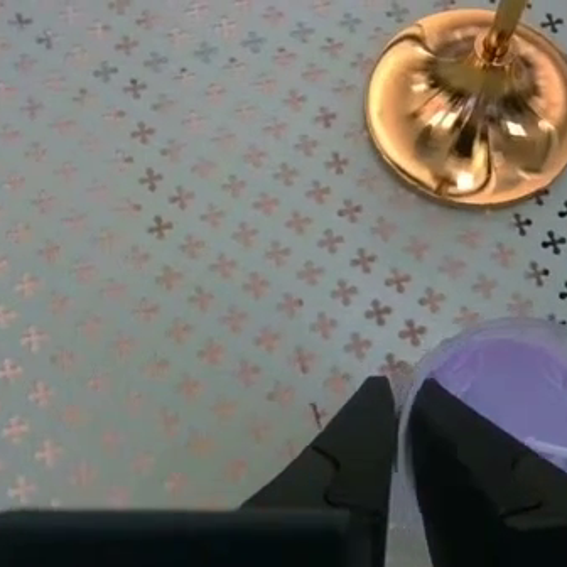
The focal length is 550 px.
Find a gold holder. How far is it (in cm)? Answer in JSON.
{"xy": [475, 103], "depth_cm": 15.6}
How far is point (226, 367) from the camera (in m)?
0.150
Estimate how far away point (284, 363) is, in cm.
15.0
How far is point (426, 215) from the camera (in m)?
0.161
